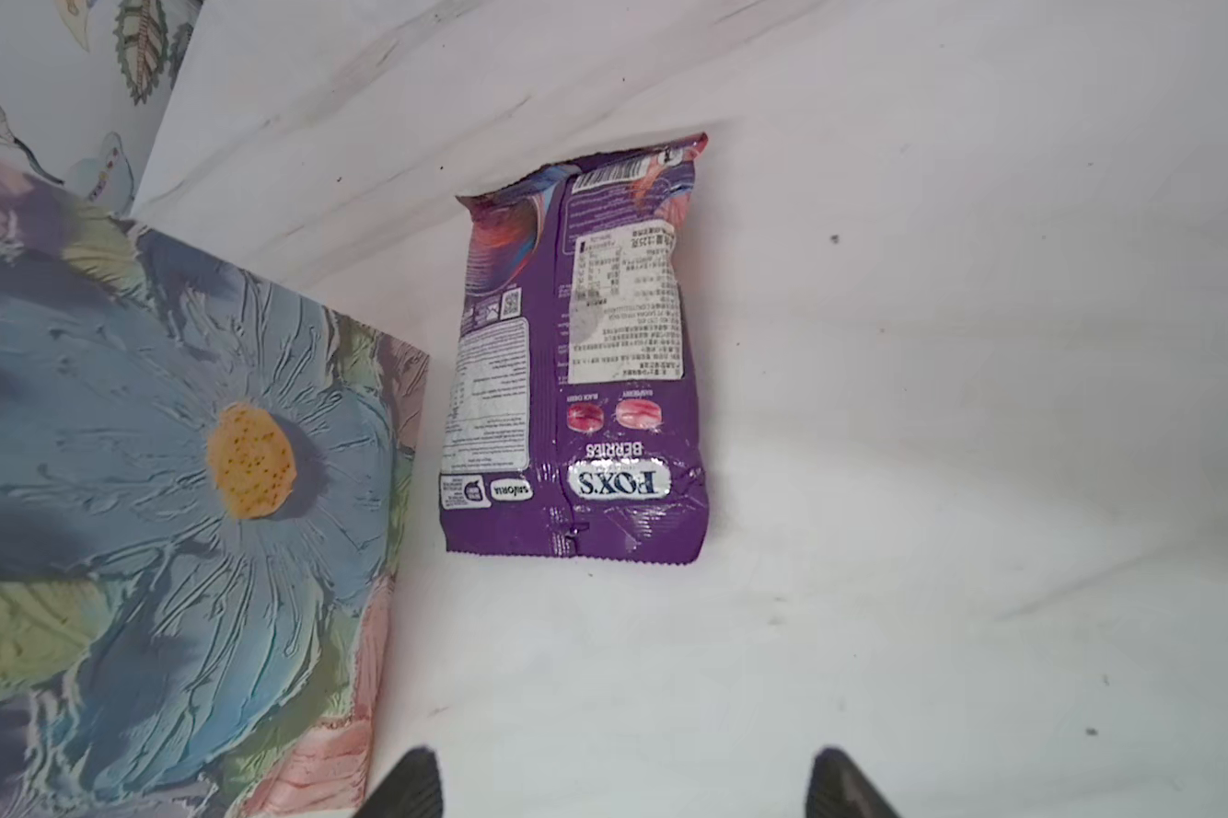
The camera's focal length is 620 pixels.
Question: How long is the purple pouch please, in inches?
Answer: Approximately 6 inches.

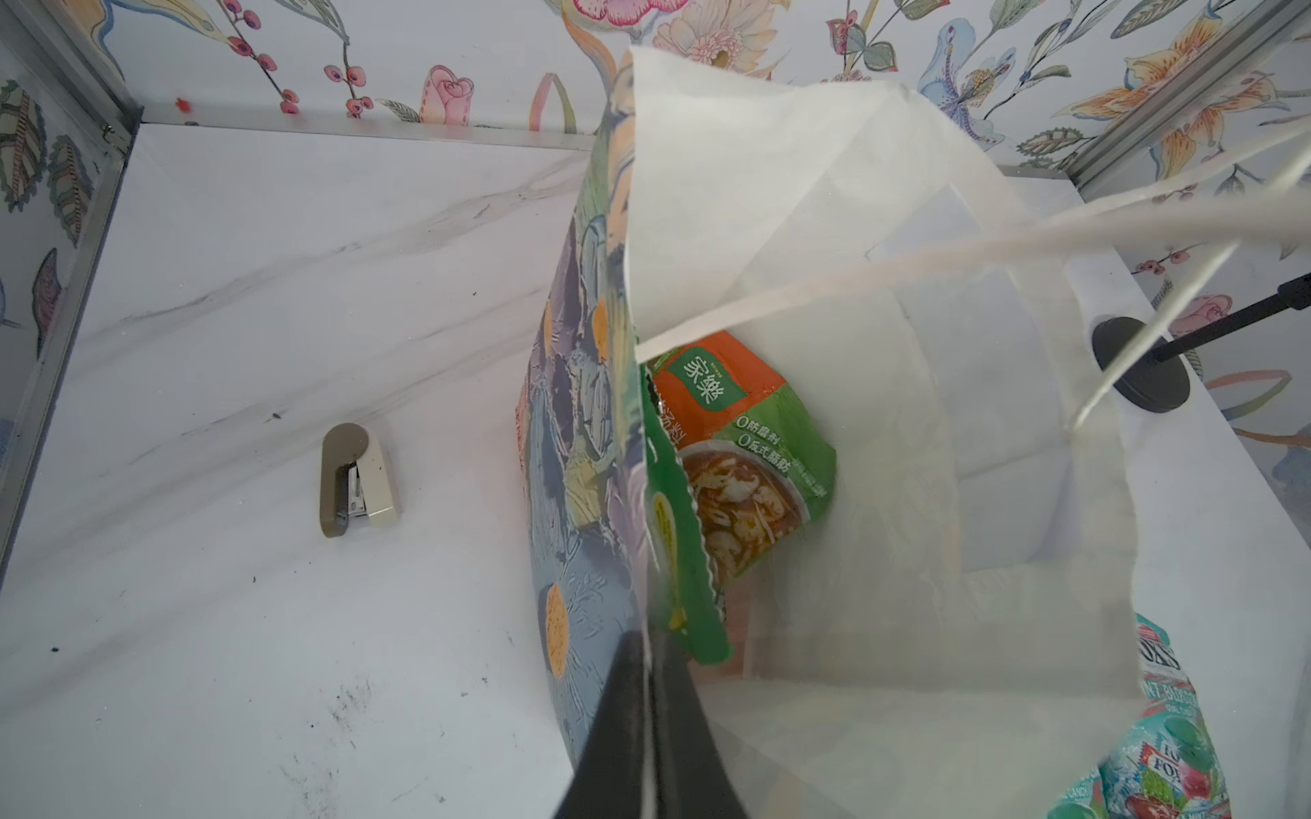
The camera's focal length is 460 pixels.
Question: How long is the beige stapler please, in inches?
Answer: Approximately 2 inches.

